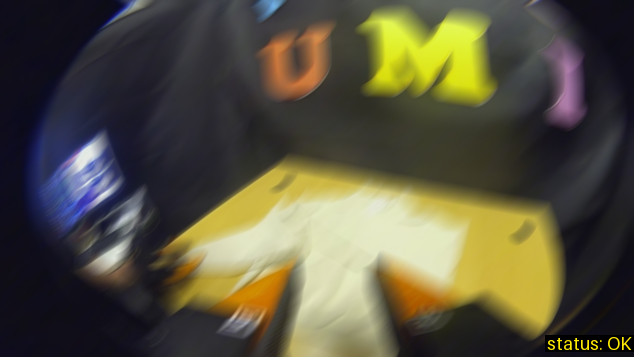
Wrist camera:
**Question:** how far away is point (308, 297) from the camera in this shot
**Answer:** 12.6 inches.

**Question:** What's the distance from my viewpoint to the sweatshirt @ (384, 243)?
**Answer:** 16.4 inches.

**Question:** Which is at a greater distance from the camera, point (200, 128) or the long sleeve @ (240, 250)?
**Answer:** Point (200, 128).

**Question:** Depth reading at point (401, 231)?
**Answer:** 17.5 inches.

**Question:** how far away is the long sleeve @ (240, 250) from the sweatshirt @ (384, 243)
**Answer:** 14.1 inches.

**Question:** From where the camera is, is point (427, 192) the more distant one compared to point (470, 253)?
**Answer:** Yep.

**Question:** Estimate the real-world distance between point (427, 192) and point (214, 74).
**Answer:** 43.8 inches.

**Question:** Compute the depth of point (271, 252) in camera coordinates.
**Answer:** 17.3 inches.

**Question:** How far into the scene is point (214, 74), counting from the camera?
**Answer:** 31.1 inches.

